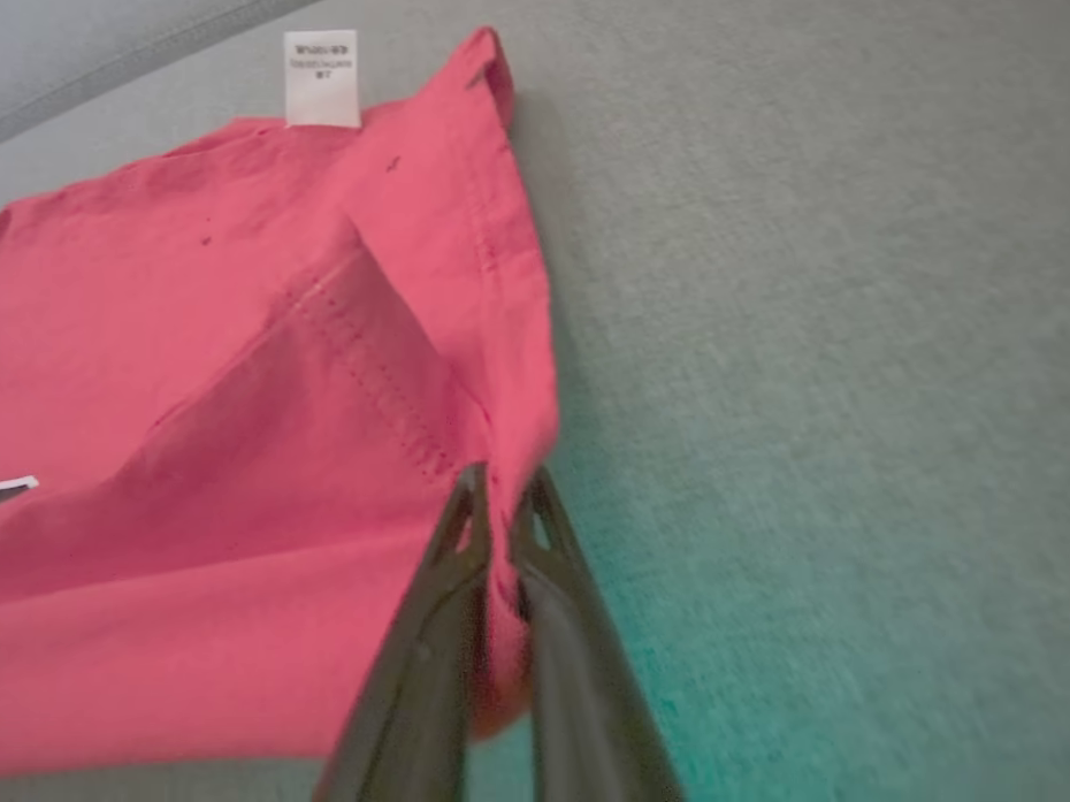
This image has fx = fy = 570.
To be centred horizontally in the shot, must the garment at (160,386) move to the right or to the left? right
answer left or right: which way must the label at (319,50) move to be horizontally centred in the image? right
Does the label at (319,50) measure less than 2 inches in width? yes
On screen, must the garment at (160,386) move down or up to reach the label at (319,50)? up
